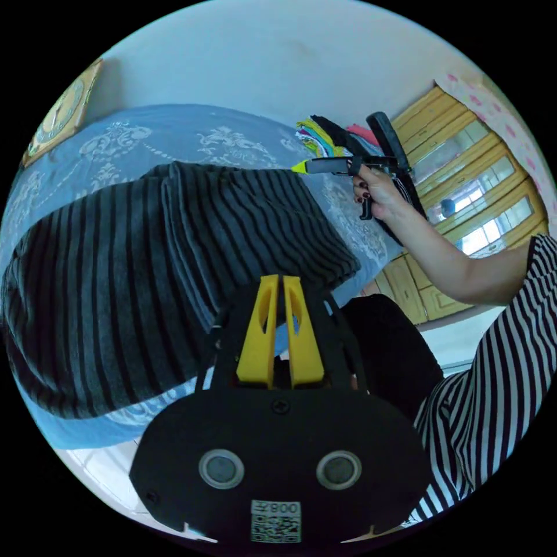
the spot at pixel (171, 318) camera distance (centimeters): 18.7
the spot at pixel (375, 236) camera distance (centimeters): 75.7
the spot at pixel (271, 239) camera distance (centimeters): 31.7
